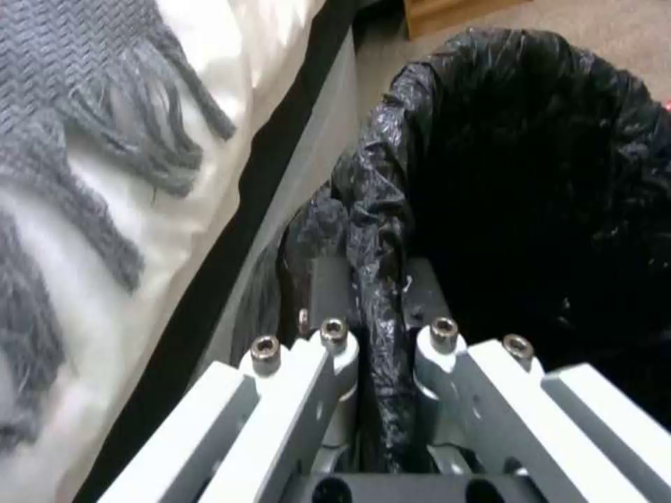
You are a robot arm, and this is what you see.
Measure how much further back pixel 181,97 is relative to pixel 314,319. Use a full sentence.
Answer:
The depth of pixel 181,97 exceeds that of pixel 314,319 by 192 mm.
Estimate the camera's range to pixel 180,131. Use a full sentence.
Answer:
Relative to the camera, pixel 180,131 sits at a depth of 284 mm.
Give me the depth of pixel 205,469. Use a full sentence.
Answer:
The depth of pixel 205,469 is 68 mm.
If you measured from the camera, would pixel 340,363 or pixel 607,436 be closer? Use a full sentence.
Answer:
Of pixel 340,363 and pixel 607,436, nearest the camera position is pixel 607,436.
Give the depth of pixel 59,191 relative to the camera. Use a full sentence.
Answer:
From where the picture was taken, pixel 59,191 is about 206 mm away.
